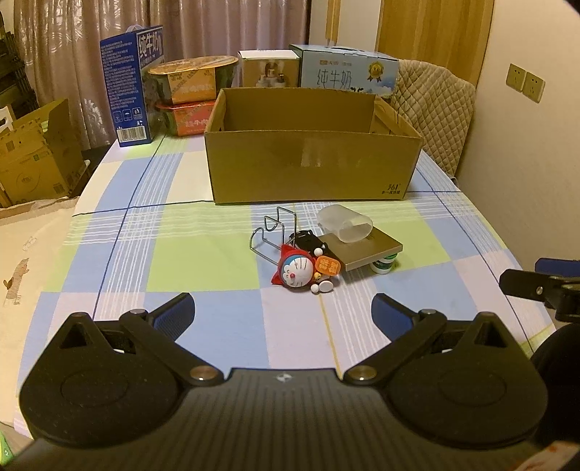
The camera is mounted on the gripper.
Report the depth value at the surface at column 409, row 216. 0.429 metres.
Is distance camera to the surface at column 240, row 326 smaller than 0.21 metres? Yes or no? No.
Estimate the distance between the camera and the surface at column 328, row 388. 0.054 metres.
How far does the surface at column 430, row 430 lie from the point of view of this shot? 0.037 metres.
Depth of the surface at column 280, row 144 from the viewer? 0.356 metres.
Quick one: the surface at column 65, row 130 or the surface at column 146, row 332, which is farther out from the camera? The surface at column 65, row 130.
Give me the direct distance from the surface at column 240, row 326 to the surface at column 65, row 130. 1.223 metres.
